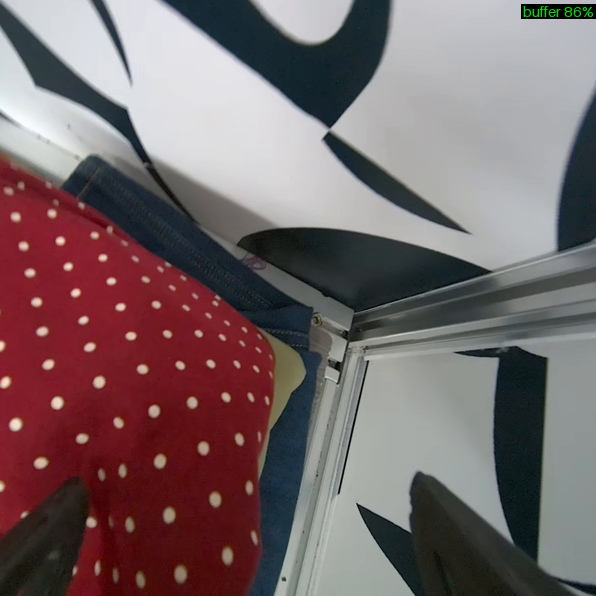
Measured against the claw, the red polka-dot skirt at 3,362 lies left.
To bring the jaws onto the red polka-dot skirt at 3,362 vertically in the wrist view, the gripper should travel 16 millimeters up.
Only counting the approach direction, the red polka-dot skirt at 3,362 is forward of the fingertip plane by 36 millimeters.
